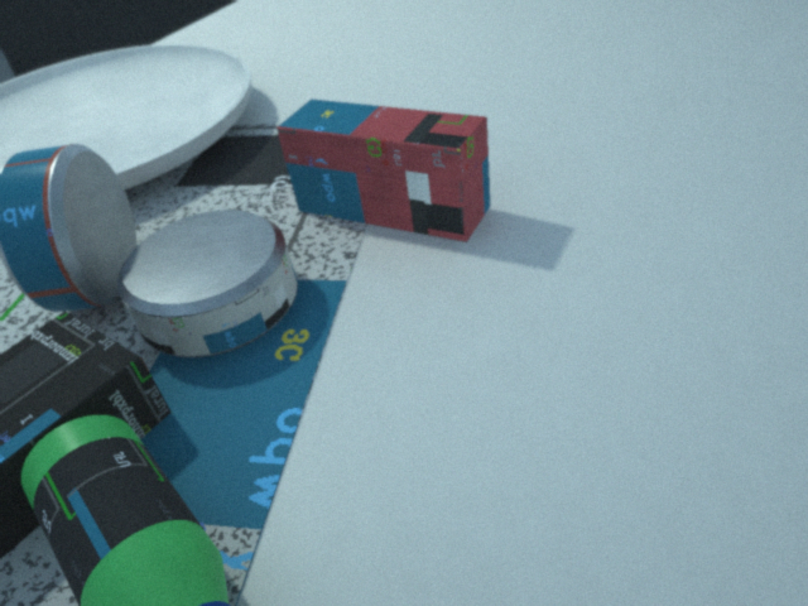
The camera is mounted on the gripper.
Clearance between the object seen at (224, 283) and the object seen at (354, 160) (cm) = 4.7
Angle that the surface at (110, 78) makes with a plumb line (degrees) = 64
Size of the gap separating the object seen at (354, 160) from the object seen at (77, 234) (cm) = 9.3
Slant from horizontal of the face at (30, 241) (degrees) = 63
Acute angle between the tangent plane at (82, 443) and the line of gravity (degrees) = 78
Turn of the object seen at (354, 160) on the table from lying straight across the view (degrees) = 26
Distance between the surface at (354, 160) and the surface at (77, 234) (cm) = 14.6
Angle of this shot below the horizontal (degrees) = 41
